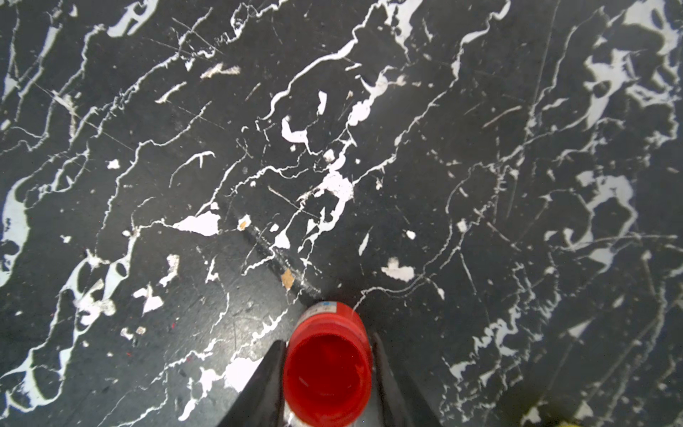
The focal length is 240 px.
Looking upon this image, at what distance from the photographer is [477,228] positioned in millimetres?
112

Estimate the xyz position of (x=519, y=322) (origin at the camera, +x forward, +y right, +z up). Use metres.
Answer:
(0.109, 0.086, -0.045)

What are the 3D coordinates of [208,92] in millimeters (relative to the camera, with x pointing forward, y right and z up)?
(123, -63, 59)

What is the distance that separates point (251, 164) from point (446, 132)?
0.317ft

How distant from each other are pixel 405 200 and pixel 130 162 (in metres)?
0.140

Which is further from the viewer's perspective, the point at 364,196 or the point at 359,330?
the point at 364,196

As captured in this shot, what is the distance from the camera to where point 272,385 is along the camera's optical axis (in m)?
0.075

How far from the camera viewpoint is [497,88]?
11.6 centimetres

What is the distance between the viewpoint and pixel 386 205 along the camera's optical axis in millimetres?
115

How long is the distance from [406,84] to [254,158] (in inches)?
3.25

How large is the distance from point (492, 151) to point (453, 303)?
0.229ft

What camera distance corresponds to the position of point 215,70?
0.124 meters

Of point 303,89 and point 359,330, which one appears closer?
point 359,330

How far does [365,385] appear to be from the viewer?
8.1 centimetres

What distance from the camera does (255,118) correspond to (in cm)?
12.1

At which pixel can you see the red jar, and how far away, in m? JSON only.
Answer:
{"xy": [328, 372], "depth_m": 0.091}

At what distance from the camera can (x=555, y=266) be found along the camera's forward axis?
4.31 inches
